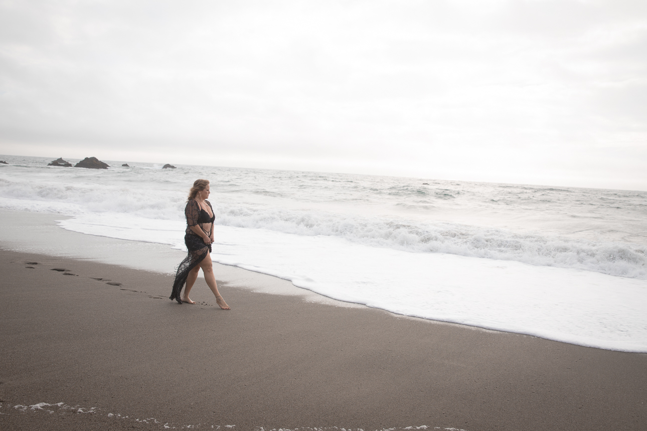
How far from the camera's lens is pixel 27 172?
3716cm

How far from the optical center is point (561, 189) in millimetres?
47812

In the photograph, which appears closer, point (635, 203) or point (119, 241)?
point (119, 241)

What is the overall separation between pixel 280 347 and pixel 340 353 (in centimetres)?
62

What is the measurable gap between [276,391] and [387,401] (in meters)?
0.89

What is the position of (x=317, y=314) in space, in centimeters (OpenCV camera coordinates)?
(-8, 135, 473)

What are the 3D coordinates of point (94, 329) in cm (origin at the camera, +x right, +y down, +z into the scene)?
(-244, 121, 371)

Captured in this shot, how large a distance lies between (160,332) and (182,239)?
6845 millimetres

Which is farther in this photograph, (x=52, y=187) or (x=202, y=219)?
(x=52, y=187)

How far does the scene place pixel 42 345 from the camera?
325 cm

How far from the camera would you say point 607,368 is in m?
3.63

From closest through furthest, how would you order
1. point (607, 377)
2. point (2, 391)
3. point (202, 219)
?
point (2, 391) < point (607, 377) < point (202, 219)

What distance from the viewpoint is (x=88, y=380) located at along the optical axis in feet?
8.92

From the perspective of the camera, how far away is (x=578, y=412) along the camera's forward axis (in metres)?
2.82

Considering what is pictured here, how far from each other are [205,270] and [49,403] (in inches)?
96.1

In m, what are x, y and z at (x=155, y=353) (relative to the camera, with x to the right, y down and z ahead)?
(-1.58, 1.30, 3.28)

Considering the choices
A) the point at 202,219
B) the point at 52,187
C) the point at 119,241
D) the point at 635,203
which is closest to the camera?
the point at 202,219

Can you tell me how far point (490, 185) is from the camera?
5231 cm

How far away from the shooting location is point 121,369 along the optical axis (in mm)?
2918

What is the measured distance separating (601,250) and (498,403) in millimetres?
9152

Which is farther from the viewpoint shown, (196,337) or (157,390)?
(196,337)

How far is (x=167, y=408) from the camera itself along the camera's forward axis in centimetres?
247

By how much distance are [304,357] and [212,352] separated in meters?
0.89
